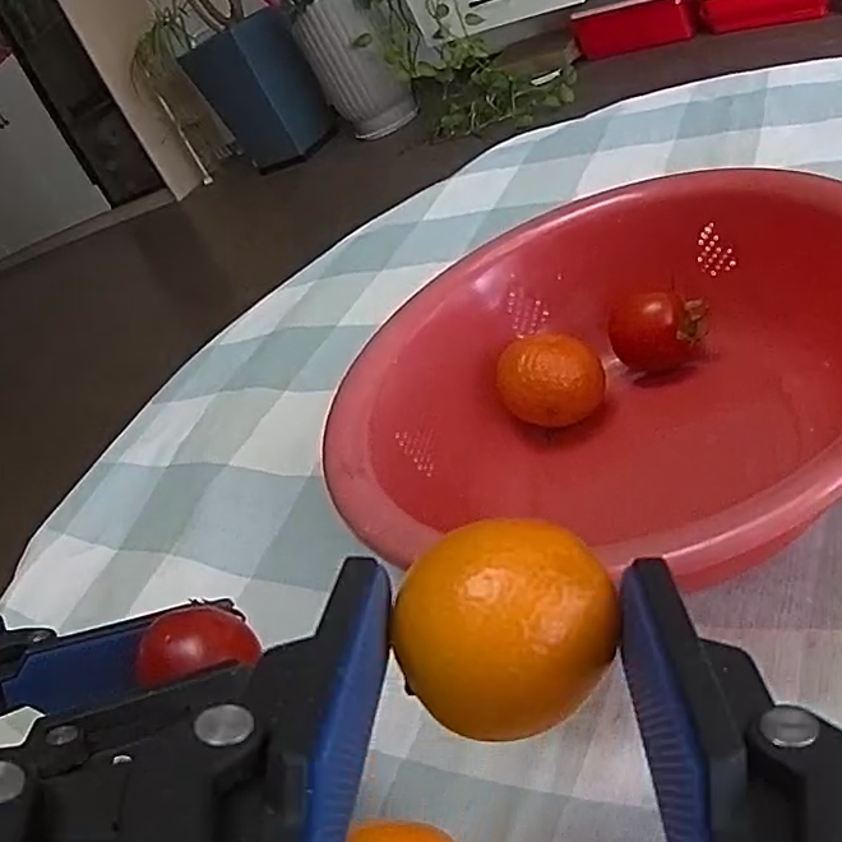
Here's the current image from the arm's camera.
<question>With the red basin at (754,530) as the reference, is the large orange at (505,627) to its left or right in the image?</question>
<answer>Left.</answer>
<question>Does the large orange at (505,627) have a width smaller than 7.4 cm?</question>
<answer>Yes.</answer>
